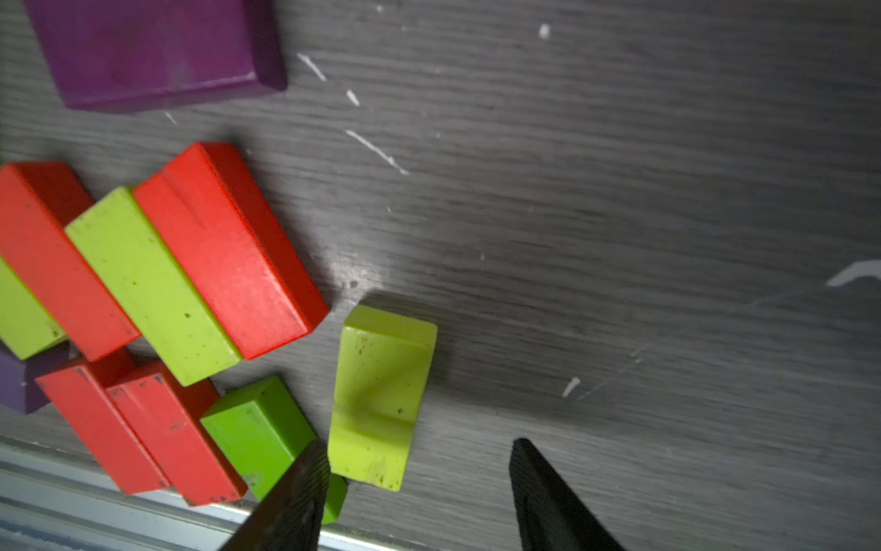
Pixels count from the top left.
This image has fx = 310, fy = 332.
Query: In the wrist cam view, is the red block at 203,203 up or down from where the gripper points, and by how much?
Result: 6.6 cm up
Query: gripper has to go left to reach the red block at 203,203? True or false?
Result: true
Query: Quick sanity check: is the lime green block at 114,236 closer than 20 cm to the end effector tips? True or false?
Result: true
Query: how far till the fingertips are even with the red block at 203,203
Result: 2.4 cm
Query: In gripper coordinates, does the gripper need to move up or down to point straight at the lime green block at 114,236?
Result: up
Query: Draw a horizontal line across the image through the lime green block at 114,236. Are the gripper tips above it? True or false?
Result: false
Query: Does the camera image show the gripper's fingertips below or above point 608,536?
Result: above
